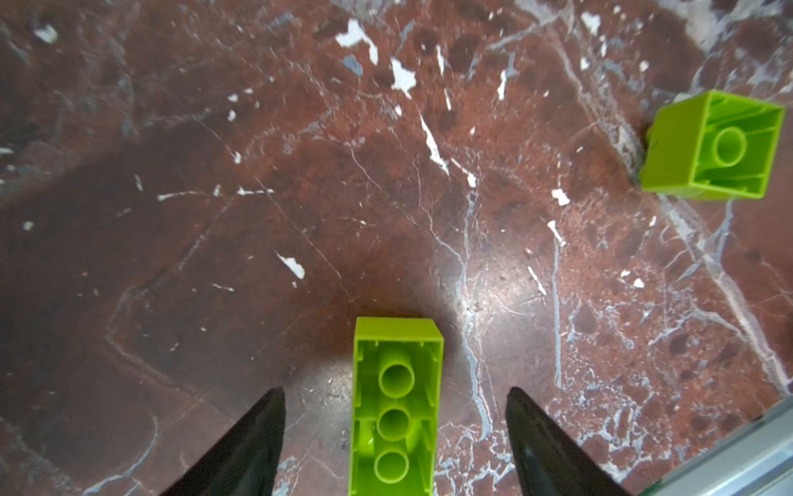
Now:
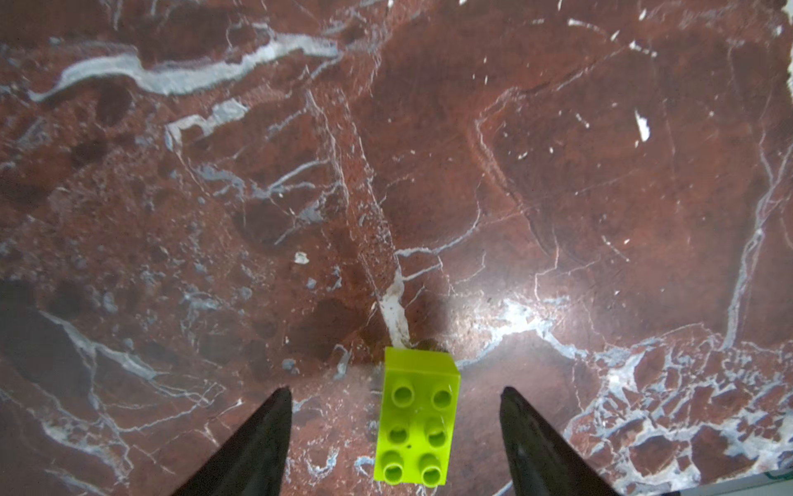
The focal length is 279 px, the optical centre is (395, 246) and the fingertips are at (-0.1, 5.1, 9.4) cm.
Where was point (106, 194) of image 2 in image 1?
out of view
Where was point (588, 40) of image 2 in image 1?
[189, 208]
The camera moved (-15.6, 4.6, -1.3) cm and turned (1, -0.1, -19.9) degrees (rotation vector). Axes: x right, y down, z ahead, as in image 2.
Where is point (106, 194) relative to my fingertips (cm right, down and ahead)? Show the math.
Same point in image 1: out of view, so can't triangulate
Depth by eye ~ 12.0 cm
Right of the camera ~ -12.5 cm
Down from the camera ~ -2.1 cm
Offset = (right, down, depth) - fingertips = (-12.5, -2.1, 12.0) - (-0.1, 5.1, 9.4) = (-12.4, -7.2, 2.6) cm
Is that point where the fingertips would close? no
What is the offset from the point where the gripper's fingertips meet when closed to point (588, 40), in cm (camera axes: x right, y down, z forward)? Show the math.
Same point in image 1: (189, 208)
Lens distortion: small
Without the rotation = (189, 208) rotated by (-1, 0.1, 19.9) degrees = (215, 146)
Disparity in x = 215 - 588 = -373 px
Pixels from centre = 215 - 395 = -180 px
Depth = (focal length * move right - pixels from centre * move ahead) / disparity = (279 * (-15.6) - (-180) * (-1.3)) / (-373) = (-4352.4 - 234) / (-373) = -4586.4 / (-373) = 12.3 cm
Right of the camera ~ 8.5 cm
Down from the camera ~ -8.5 cm
Offset = (right, down, depth) - fingertips = (8.5, -8.5, 12.3) - (-0.1, 5.1, 9.4) = (8.6, -13.6, 2.9) cm
Is that point where the fingertips would close? no
